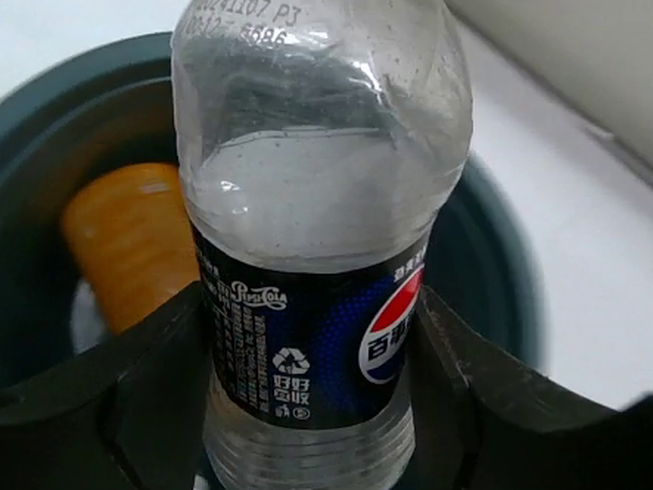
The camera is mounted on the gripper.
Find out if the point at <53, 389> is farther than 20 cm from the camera no
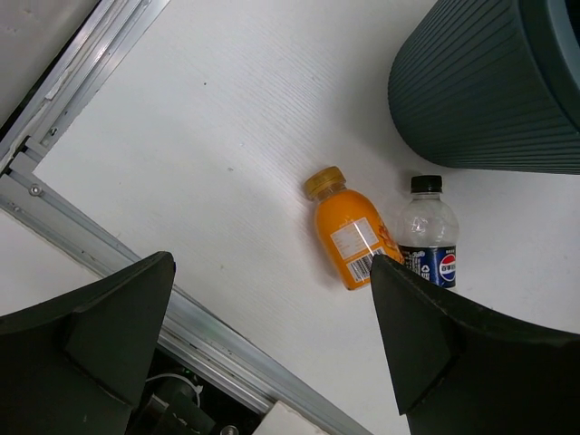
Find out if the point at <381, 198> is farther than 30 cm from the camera yes
